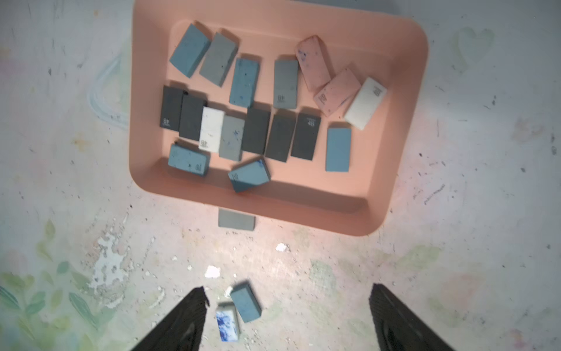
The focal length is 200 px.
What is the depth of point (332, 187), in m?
0.23
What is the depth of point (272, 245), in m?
0.25
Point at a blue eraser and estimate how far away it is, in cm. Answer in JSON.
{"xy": [193, 45], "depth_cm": 21.6}
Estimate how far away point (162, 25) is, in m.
0.21
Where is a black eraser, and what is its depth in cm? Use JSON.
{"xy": [308, 122], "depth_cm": 21.4}
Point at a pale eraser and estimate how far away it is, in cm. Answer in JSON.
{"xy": [213, 116], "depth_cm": 22.4}
